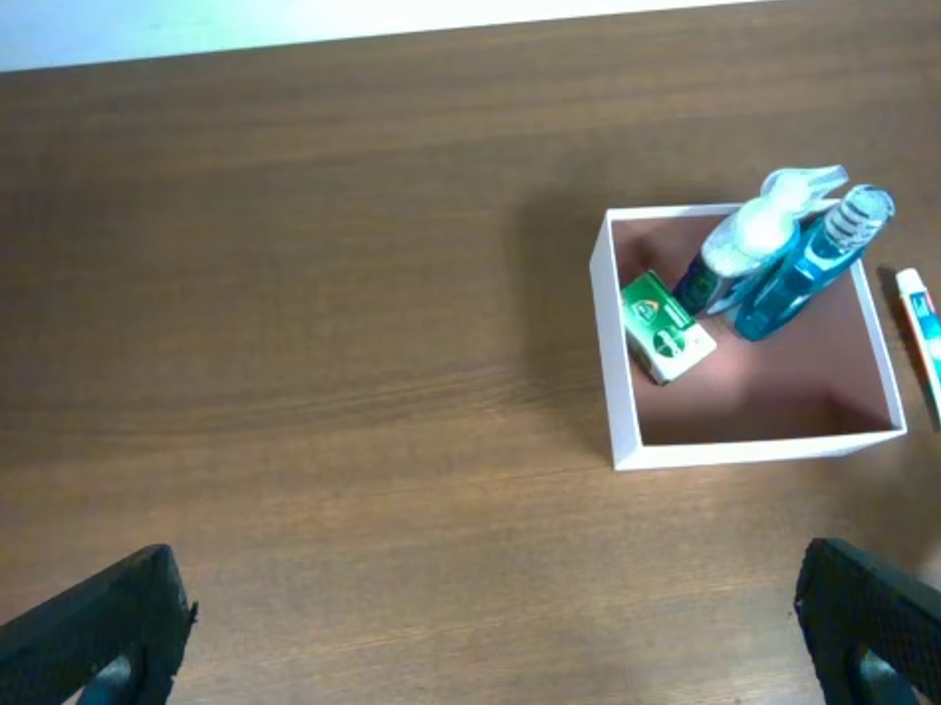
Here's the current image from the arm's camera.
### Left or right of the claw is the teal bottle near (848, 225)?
Confirmed: right.

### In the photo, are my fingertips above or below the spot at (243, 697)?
In the photo, the fingertips are above the spot at (243, 697).

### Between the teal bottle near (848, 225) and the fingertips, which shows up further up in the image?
In the image, the teal bottle near (848, 225) appears further up.

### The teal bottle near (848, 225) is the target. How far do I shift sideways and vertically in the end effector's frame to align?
Go 22.8 centimetres right and 4.1 centimetres down.

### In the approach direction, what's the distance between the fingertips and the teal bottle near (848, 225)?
It's 34.5 centimetres.

